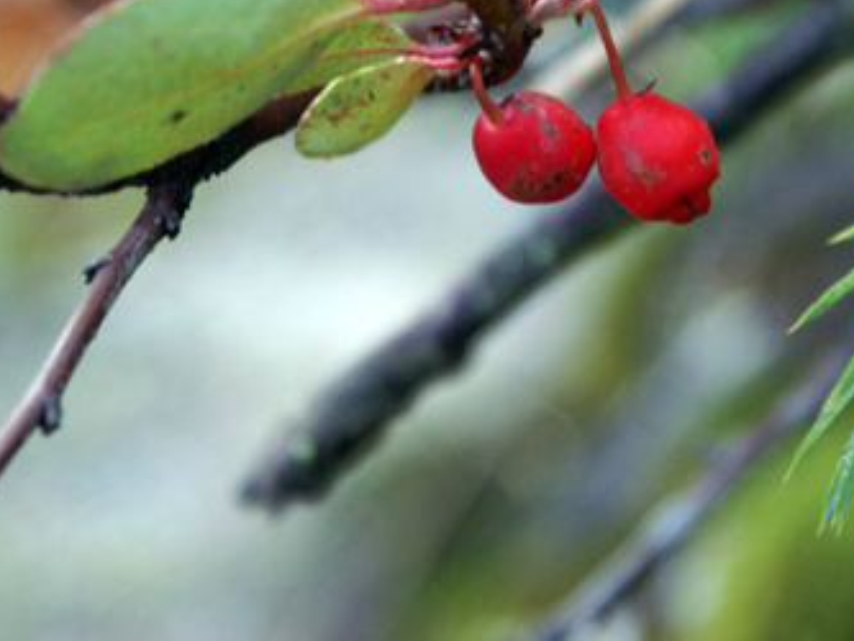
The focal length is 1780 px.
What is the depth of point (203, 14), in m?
0.106
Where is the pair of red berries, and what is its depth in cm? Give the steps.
Position in the image: (619, 149)
Endpoints: (475, 132), (719, 165)
Apparent size = sqrt((719 - 475)^2 + (165 - 132)^2) = 246 px
Physical size: about 1.7 cm
Depth = focal length * physical size / apparent size = 1780 * 1.7 / 246 = 12.3 cm
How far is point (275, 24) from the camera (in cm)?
10.9
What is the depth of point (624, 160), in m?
0.121
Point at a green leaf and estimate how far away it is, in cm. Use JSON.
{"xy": [170, 70], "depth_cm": 10.7}
